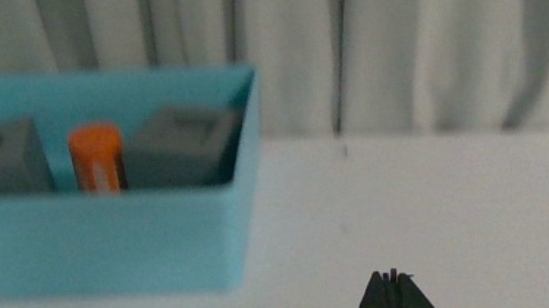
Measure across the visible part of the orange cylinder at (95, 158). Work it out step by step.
Real size ≈ 4.3 cm
Opposite edges: (72, 160), (121, 156)
Apparent size = √((121 − 72)² + (160 − 156)²) = 49 px
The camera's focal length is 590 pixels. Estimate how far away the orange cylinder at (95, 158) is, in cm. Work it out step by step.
Distance = focal length × real size ÷ apparent size = 590 × 4.3 ÷ 49 = 51.8 cm
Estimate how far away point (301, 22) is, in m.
0.617
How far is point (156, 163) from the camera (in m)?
0.509
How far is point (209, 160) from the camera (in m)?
0.497
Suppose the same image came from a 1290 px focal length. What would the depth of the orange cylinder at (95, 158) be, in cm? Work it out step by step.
Distance = focal length × real size ÷ apparent size = 1290 × 4.3 ÷ 49 = 113.2 cm
